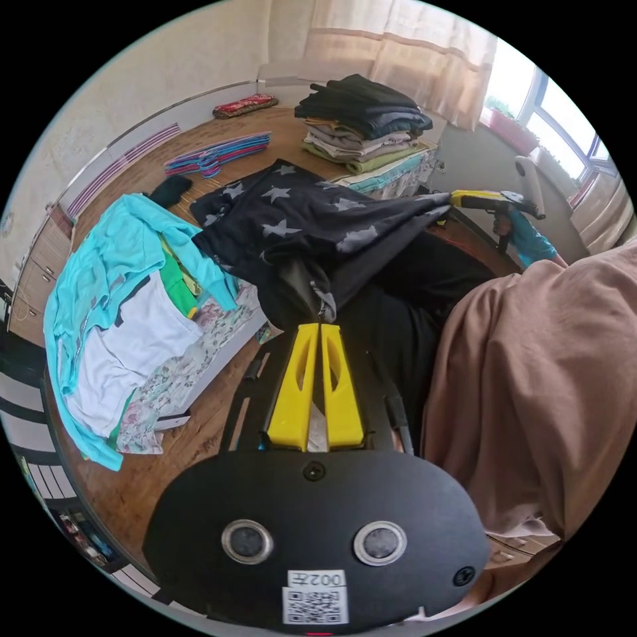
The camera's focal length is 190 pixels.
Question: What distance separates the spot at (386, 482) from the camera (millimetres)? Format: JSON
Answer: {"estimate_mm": 41}

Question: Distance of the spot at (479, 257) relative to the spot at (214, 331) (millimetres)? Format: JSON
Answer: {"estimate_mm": 1824}

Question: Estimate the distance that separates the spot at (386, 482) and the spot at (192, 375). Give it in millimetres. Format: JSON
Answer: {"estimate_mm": 613}

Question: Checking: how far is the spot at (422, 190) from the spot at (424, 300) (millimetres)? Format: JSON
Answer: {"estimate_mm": 1651}

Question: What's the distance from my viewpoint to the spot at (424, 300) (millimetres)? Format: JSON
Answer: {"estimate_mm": 265}

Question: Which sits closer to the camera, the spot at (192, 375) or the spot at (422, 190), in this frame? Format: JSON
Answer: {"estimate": "spot at (192, 375)"}

